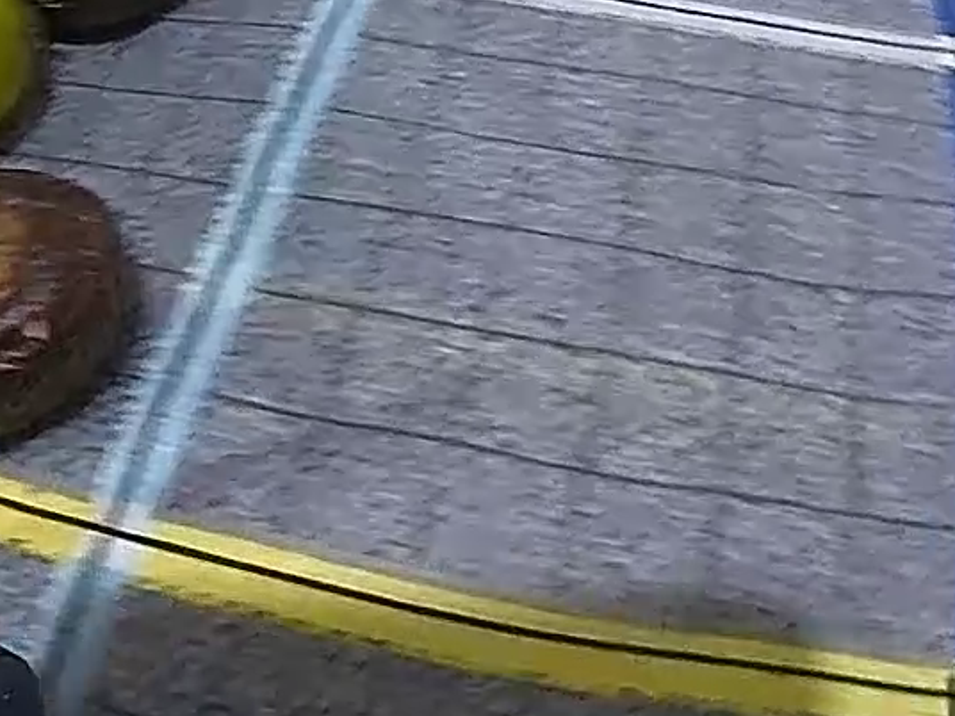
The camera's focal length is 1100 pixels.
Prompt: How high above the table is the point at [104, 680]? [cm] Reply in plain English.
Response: Measured up from the table, the point at [104, 680] is at 0.0 cm.

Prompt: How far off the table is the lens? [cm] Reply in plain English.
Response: The camera is 11.4 cm above the table.

